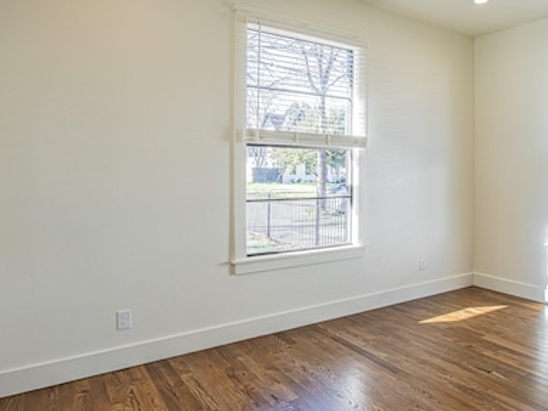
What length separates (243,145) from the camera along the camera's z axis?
3.46m

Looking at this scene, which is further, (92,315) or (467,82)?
(467,82)

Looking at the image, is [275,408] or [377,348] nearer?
[275,408]

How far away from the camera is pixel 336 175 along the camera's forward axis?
4.05m

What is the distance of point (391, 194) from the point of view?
14.2 ft

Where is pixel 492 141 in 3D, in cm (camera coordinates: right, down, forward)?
(244, -72, 472)

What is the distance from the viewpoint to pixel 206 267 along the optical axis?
341 centimetres

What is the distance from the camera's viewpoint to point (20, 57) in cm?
277

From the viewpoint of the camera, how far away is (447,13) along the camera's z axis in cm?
412

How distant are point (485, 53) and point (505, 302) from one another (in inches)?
107

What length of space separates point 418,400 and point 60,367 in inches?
84.9

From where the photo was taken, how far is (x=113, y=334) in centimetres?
313

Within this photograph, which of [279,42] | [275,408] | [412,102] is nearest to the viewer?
[275,408]

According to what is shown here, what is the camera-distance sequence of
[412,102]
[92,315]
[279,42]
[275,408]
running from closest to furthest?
[275,408] → [92,315] → [279,42] → [412,102]

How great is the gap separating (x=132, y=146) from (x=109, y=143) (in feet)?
0.45

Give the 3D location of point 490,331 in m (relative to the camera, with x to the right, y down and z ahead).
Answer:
(1.78, 1.03, 3.55)

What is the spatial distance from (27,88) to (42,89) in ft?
0.23

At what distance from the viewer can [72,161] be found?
9.62 ft

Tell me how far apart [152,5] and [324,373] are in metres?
2.70

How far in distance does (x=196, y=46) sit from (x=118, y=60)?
55 cm

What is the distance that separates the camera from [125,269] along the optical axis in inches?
123

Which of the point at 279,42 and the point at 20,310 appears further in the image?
the point at 279,42

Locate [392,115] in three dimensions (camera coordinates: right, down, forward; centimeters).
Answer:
(117, -89, 426)
